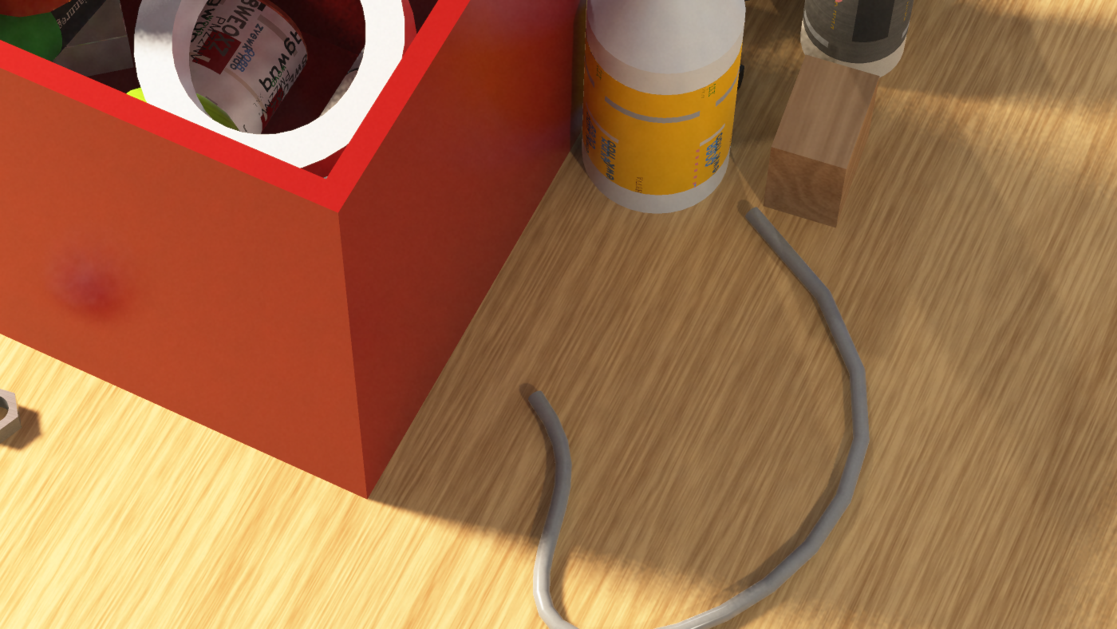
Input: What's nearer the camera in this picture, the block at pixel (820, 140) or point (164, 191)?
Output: Point (164, 191).
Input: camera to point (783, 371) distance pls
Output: Approx. 122 cm.
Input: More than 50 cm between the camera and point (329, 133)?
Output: Yes.
